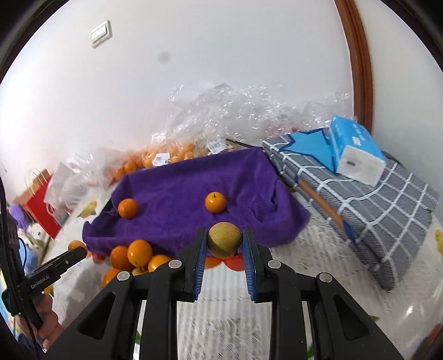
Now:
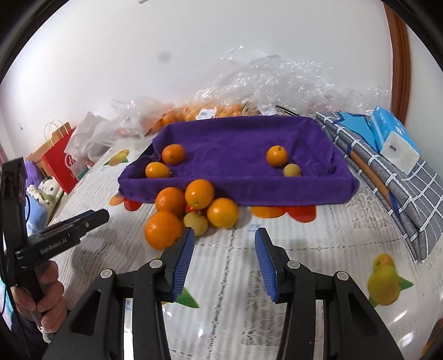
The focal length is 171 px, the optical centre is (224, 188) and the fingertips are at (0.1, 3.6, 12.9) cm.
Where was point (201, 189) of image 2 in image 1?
[137, 249]
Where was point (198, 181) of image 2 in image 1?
[137, 241]
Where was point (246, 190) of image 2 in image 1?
[186, 242]
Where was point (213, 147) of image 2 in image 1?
[164, 196]
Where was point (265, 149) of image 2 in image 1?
[205, 196]
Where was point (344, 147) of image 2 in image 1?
[292, 176]
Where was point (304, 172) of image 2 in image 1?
[244, 214]
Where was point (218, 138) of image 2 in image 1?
[170, 185]
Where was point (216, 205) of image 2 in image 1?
[153, 262]
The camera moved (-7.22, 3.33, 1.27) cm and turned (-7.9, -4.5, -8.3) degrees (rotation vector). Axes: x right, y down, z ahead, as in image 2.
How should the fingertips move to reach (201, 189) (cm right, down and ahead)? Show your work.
In image 1: (137, 249)
Lens distortion: too large to triangulate
Depth ≈ 17.8 cm
Right of the camera = (x − centre x) × depth ÷ focal length = (201 − 224) × 17.8 ÷ 171 = -2.4 cm
Down from the camera = (y − centre y) × depth ÷ focal length = (189 − 188) × 17.8 ÷ 171 = 0.1 cm
From the fingertips = (right, down, depth) − fingertips = (-2.4, 0.1, 17.8) − (0.1, 3.6, 12.9) = (-2.5, -3.5, 4.9) cm
Between the fingers? no
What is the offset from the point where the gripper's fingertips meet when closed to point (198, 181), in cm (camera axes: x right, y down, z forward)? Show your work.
In image 1: (137, 241)
Lens distortion: too large to triangulate
Depth ≈ 18.5 cm
Right of the camera = (x − centre x) × depth ÷ focal length = (198 − 224) × 18.5 ÷ 171 = -2.8 cm
Down from the camera = (y − centre y) × depth ÷ focal length = (181 − 188) × 18.5 ÷ 171 = -0.8 cm
From the fingertips = (right, down, depth) − fingertips = (-2.8, -0.8, 18.5) − (0.1, 3.6, 12.9) = (-2.9, -4.4, 5.6) cm
Between the fingers? no
